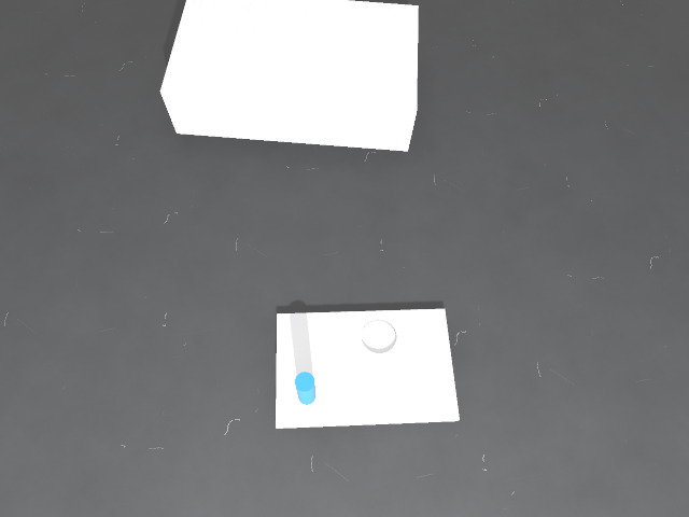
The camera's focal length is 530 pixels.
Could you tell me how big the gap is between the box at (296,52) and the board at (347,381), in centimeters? 18.8
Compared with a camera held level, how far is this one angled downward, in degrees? 64
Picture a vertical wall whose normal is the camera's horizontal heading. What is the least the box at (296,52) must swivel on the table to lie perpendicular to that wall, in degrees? 90
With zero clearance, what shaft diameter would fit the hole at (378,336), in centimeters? 3.3
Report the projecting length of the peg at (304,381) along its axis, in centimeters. 5.5
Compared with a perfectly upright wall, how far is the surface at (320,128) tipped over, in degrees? 0
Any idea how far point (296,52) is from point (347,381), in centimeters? 34.1
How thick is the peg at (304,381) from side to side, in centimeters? 1.6
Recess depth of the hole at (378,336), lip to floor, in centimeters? 0.5
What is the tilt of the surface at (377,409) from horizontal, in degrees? 0
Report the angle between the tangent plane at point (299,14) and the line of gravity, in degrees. 90
